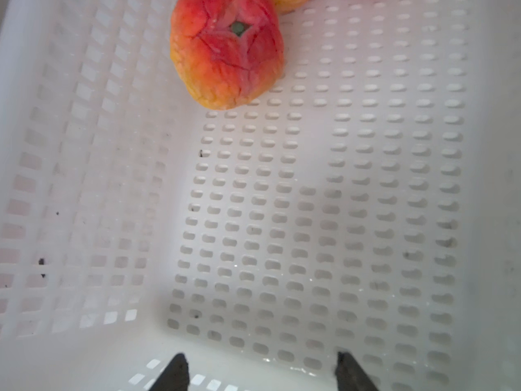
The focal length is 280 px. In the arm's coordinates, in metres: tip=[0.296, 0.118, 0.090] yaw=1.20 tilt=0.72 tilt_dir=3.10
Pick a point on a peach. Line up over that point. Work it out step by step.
Peach: pixel (227, 39)
Going straight down, the gripper lands at: (297, 327)
Offset right in the picture ≈ -0.028 m
Offset up in the picture ≈ 0.152 m
Picture right, in the arm's axes = (cos(yaw), sin(yaw)) = (cos(1.20), sin(1.20)) = (0.362, 0.932)
Picture up, in the arm's axes = (-sin(yaw), cos(yaw)) = (-0.932, 0.362)
Move = offset right × picture right + offset up × picture up = -0.028 × (0.362, 0.932) + 0.152 × (-0.932, 0.362) = (-0.152, 0.029) m
New position = tip + move = (0.296, 0.118) + (-0.152, 0.029) = (0.144, 0.147) m
Distance to move = √((-0.152)² + 0.029²) = 0.155 m
Lined up before the move (within 0.02 m)? 0.155 ≥ 0.02, so no
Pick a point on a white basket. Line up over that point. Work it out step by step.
White basket: pixel (402, 214)
Going straight down, the gripper lands at: (297, 327)
Offset right in the picture ≈ 0.063 m
Offset up in the picture ≈ 0.062 m
Picture right, in the arm's axes = (cos(yaw), sin(yaw)) = (cos(1.20), sin(1.20)) = (0.362, 0.932)
Picture up, in the arm's axes = (-sin(yaw), cos(yaw)) = (-0.932, 0.362)
Move = offset right × picture right + offset up × picture up = 0.063 × (0.362, 0.932) + 0.062 × (-0.932, 0.362) = (-0.035, 0.081) m
New position = tip + move = (0.296, 0.118) + (-0.035, 0.081) = (0.261, 0.199) m
Distance to move = √((-0.035)² + 0.081²) = 0.088 m
Lined up before the move (within 0.02 m)? 0.088 ≥ 0.02, so no
